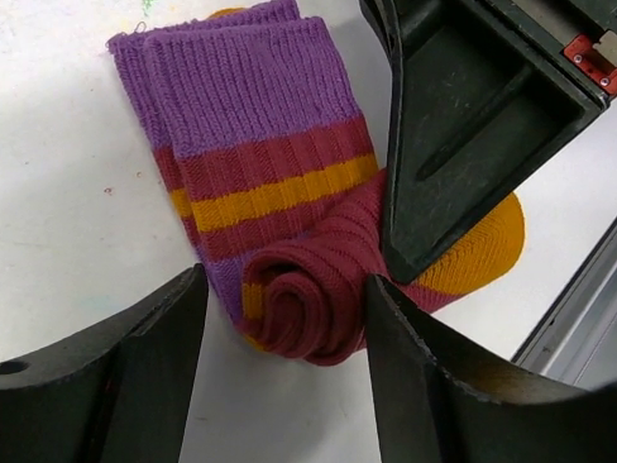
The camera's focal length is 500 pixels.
Q: Is the gripper pointing at the sock near (248, 111) tightly enough, meaning within 0.4 in?
A: No
Q: How far to go forward till I'm level with the sock near (248, 111), in inches?
A: About 2.3 in, forward only.
